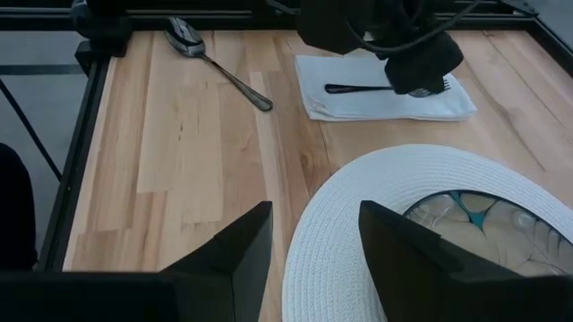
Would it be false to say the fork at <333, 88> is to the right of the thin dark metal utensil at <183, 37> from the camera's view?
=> no
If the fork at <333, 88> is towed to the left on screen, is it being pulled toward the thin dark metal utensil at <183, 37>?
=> yes
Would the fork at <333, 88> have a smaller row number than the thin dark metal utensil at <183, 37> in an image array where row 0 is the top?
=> no
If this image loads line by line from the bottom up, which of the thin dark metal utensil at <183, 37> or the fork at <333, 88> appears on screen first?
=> the fork
